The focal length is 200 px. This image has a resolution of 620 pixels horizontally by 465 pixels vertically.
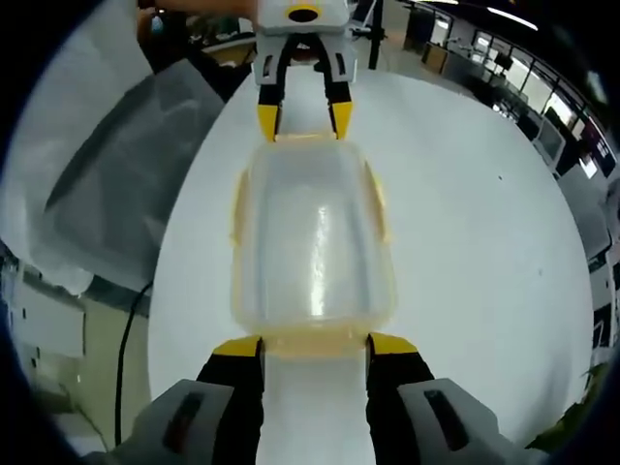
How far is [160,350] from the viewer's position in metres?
0.158

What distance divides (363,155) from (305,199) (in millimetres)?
133

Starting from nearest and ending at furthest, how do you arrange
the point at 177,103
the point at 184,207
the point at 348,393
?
1. the point at 348,393
2. the point at 184,207
3. the point at 177,103

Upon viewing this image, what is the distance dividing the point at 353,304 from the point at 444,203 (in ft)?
0.662

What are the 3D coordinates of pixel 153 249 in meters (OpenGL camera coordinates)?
(-0.223, -0.015, -0.223)

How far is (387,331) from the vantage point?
0.578 feet

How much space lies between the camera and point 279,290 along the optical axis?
170mm

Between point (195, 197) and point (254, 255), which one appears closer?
point (254, 255)

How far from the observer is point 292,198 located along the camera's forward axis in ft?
0.703

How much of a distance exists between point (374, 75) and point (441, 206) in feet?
1.722

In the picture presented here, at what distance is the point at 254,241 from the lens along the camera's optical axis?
0.629ft

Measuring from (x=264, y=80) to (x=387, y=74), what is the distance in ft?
1.983

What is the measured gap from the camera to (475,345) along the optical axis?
16.0 centimetres

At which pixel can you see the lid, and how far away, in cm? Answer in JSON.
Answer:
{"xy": [312, 232], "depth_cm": 19.6}

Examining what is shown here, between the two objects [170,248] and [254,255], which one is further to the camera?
[170,248]

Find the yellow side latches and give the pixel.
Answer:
(235, 208)

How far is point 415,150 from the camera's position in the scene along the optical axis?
0.294 m

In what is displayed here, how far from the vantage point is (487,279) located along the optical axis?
0.641 feet

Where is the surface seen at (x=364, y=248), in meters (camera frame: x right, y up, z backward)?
(0.049, -0.010, -0.190)
